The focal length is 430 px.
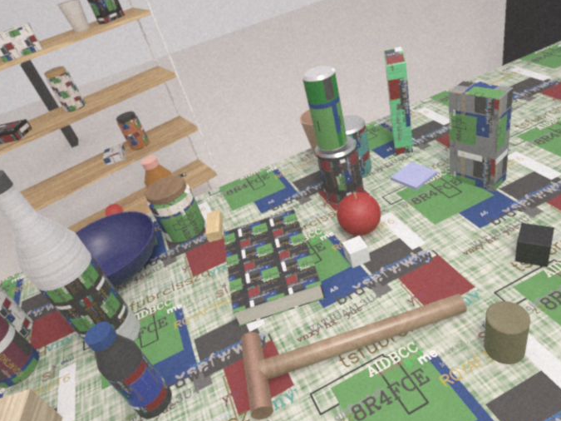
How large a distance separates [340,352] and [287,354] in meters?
0.066

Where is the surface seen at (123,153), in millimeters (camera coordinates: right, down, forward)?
(-606, -220, 1694)

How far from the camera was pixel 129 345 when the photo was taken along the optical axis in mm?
504

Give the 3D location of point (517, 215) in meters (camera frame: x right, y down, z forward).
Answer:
(0.374, 0.007, 0.663)

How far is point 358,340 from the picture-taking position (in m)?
0.536

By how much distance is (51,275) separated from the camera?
553mm

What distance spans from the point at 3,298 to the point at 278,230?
0.447 metres

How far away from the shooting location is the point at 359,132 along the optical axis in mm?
788

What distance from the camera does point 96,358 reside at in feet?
1.612

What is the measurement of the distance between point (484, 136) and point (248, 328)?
47.2 centimetres

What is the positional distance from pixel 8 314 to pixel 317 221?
1.724 feet

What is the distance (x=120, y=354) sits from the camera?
19.38 inches

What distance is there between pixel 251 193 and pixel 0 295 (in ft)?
1.528

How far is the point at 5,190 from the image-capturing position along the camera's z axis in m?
0.508

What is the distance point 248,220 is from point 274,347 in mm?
302

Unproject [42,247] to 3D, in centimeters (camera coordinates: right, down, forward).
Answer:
(-29.1, 4.6, 54.1)

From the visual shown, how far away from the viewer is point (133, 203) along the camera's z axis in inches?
73.31

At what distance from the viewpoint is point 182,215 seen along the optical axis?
0.795m
